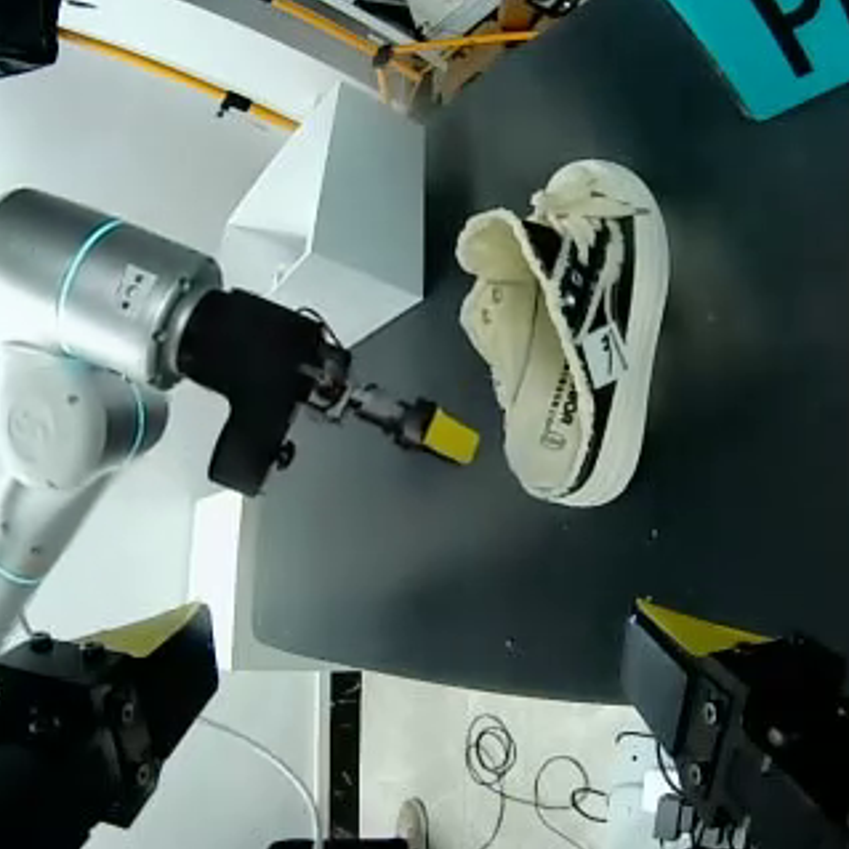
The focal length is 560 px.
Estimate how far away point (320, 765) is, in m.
1.634
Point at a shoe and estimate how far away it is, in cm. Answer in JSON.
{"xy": [411, 815], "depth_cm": 139.0}
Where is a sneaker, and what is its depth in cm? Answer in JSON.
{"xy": [565, 302], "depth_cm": 32.0}
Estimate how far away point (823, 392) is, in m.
0.259
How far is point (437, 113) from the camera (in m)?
0.682
